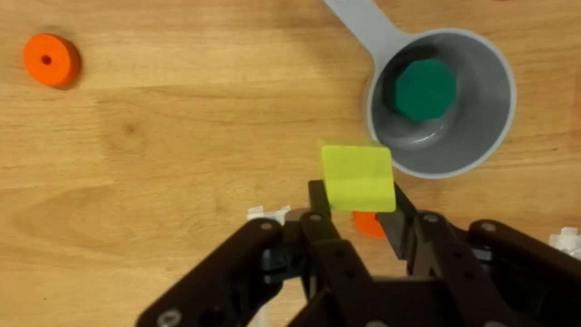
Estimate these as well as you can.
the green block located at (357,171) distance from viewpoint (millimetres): 145
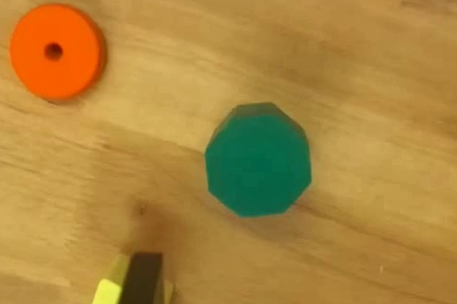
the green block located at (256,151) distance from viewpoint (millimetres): 235
